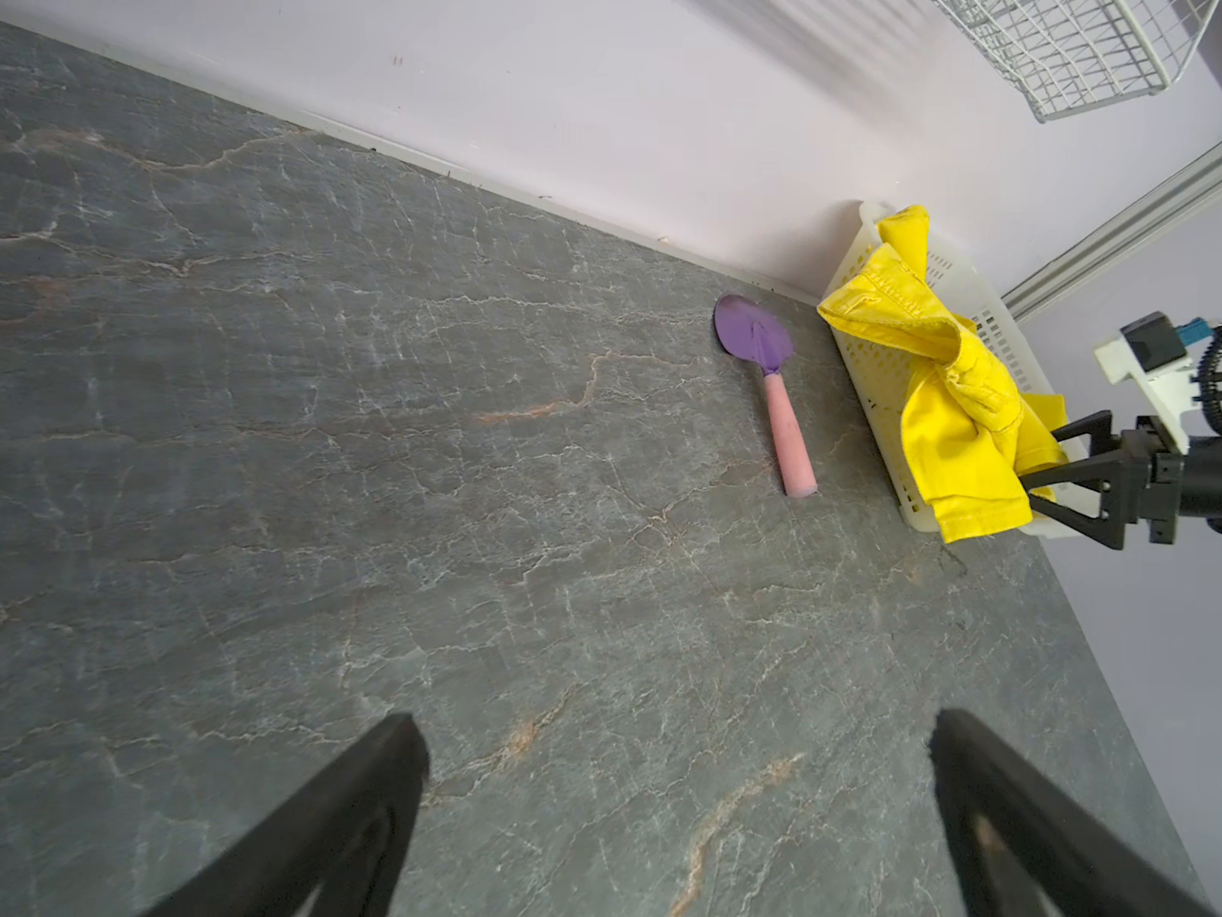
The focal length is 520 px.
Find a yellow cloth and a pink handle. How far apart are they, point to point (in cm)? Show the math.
Yellow cloth: pixel (976, 434), depth ≈ 39.1 cm
Pink handle: pixel (798, 479), depth ≈ 42.1 cm
Difference in the image plane ≈ 13.1 cm
Depth difference = 42.1 - 39.1 = 3.0 cm
Straight-line distance = √(difference in the image plane² + depth difference²) = √(13.1² + 3.0²) = 13.4 cm
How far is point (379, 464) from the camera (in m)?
0.270
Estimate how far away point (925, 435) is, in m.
0.392
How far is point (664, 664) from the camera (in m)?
0.308
